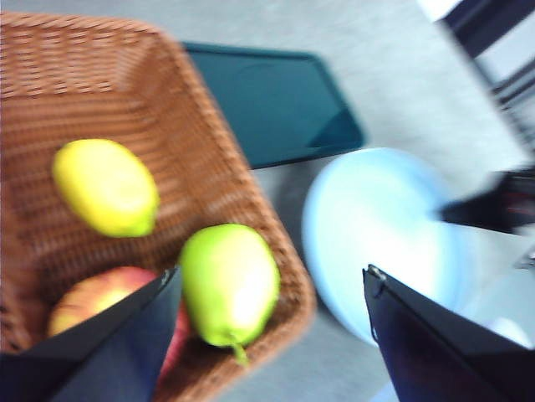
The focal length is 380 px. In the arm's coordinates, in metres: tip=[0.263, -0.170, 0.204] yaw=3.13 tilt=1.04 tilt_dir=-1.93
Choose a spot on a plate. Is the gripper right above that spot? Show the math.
Plate: at (374, 201)
Going straight down, the gripper lands at: (142, 368)
Gap right in the image ≈ 0.254 m
Gap up in the image ≈ 0.223 m
Image right, in the arm's axes = (cos(yaw), sin(yaw)) = (cos(3.13), sin(3.13)) = (-1.000, 0.012)
Image up, in the arm's axes = (-sin(yaw), cos(yaw)) = (-0.012, -1.000)
Move = gap right · image right + gap up · image up = 0.254 · (-1.000, 0.012) + 0.223 · (-0.012, -1.000) = (-0.257, -0.220) m
Goal = tip + move = (0.263, -0.170) + (-0.257, -0.220) = (0.006, -0.390) m
Length of the move = √((-0.257)² + (-0.220)²) = 0.338 m
Lined up (within 0.02 m)? 0.338 ≥ 0.02, so no
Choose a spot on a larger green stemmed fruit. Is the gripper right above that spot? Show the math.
Larger green stemmed fruit: at (231, 278)
Going straight down, the gripper lands at: (142, 368)
Gap right in the image ≈ 0.030 m
Gap up in the image ≈ 0.045 m
Image right, in the arm's axes = (cos(yaw), sin(yaw)) = (cos(3.13), sin(3.13)) = (-1.000, 0.012)
Image up, in the arm's axes = (-sin(yaw), cos(yaw)) = (-0.012, -1.000)
Move = gap right · image right + gap up · image up = 0.030 · (-1.000, 0.012) + 0.045 · (-0.012, -1.000) = (-0.031, -0.045) m
Goal = tip + move = (0.263, -0.170) + (-0.031, -0.045) = (0.232, -0.215) m
Length of the move = √((-0.031)² + (-0.045)²) = 0.055 m
Lined up (within 0.02 m)? 0.055 ≥ 0.02, so no
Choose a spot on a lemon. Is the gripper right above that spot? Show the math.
Lemon: at (104, 183)
Going straight down, the gripper lands at: (142, 368)
Gap right in the image ≈ -0.058 m
Gap up in the image ≈ 0.099 m
Image right, in the arm's axes = (cos(yaw), sin(yaw)) = (cos(3.13), sin(3.13)) = (-1.000, 0.012)
Image up, in the arm's axes = (-sin(yaw), cos(yaw)) = (-0.012, -1.000)
Move = gap right · image right + gap up · image up = -0.058 · (-1.000, 0.012) + 0.099 · (-0.012, -1.000) = (0.057, -0.100) m
Goal = tip + move = (0.263, -0.170) + (0.057, -0.100) = (0.320, -0.270) m
Length of the move = √(0.057² + (-0.100)²) = 0.115 m
Lined up (within 0.02 m)? 0.115 ≥ 0.02, so no
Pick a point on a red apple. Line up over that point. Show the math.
Red apple: at (101, 291)
Going straight down, the gripper lands at: (142, 368)
Gap right in the image ≈ -0.044 m
Gap up in the image ≈ 0.024 m
Image right, in the arm's axes = (cos(yaw), sin(yaw)) = (cos(3.13), sin(3.13)) = (-1.000, 0.012)
Image up, in the arm's axes = (-sin(yaw), cos(yaw)) = (-0.012, -1.000)
Move = gap right · image right + gap up · image up = -0.044 · (-1.000, 0.012) + 0.024 · (-0.012, -1.000) = (0.044, -0.025) m
Goal = tip + move = (0.263, -0.170) + (0.044, -0.025) = (0.307, -0.195) m
Length of the move = √(0.044² + (-0.025)²) = 0.051 m
Lined up before moving (within 0.02 m)? 0.051 ≥ 0.02, so no
